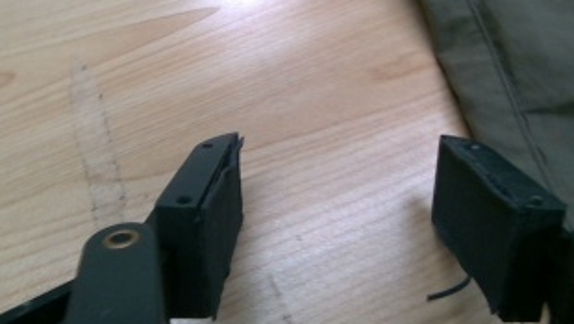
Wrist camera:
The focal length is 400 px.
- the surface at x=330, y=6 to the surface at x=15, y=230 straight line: 12.5 centimetres.
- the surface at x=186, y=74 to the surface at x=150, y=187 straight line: 4.2 centimetres.
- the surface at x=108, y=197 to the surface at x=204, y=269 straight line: 6.0 centimetres.
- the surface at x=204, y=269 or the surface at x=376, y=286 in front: The surface at x=204, y=269.
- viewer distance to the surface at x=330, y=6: 15.0 centimetres.
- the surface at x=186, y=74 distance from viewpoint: 13.6 centimetres.
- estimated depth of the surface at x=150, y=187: 11.8 centimetres.
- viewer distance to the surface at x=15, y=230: 11.3 centimetres.
